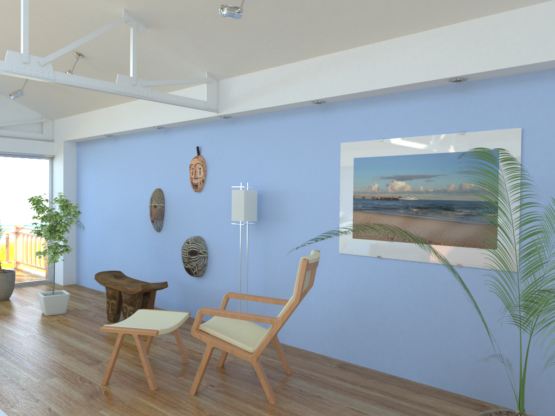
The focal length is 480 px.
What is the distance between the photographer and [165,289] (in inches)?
230

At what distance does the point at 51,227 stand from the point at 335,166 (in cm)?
354

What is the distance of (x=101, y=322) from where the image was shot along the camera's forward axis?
5.22 meters

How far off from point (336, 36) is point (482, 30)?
105cm

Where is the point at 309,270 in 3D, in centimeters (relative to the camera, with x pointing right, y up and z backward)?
(23, -44, -341)

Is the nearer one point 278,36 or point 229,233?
point 278,36

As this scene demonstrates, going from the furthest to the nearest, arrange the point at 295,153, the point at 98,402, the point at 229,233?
1. the point at 229,233
2. the point at 295,153
3. the point at 98,402

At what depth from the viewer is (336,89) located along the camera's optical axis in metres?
3.86

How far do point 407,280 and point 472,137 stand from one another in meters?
1.15

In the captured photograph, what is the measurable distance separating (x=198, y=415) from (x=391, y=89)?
2646 millimetres

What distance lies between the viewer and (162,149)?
19.2 feet

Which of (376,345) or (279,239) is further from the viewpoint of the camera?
(279,239)

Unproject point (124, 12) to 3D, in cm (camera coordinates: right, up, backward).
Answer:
(-129, 166, -406)

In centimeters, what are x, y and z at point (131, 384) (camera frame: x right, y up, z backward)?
(-106, -129, -350)

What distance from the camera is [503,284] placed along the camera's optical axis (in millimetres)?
3195

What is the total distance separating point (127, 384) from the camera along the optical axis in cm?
351

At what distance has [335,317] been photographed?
13.6ft

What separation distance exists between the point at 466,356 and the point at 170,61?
369 centimetres

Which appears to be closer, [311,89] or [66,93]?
[311,89]

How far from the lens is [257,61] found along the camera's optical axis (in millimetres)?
4301

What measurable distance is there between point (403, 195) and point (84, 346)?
3.11 meters

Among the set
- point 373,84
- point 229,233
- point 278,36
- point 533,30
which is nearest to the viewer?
point 533,30

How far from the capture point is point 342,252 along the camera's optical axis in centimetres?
407
